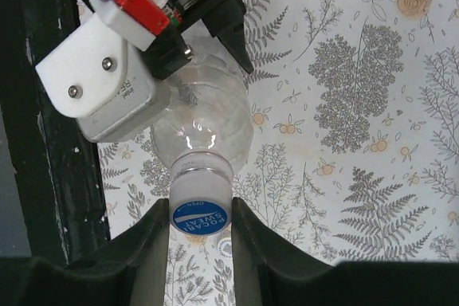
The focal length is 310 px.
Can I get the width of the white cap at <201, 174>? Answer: 2.9 cm
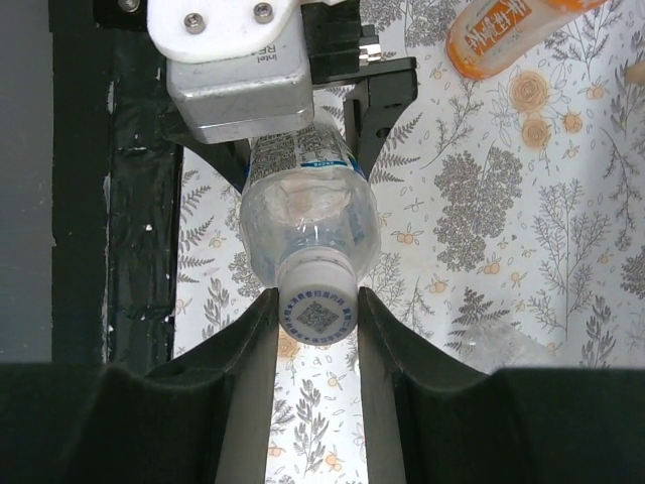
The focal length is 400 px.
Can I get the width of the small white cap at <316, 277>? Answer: 2.7 cm
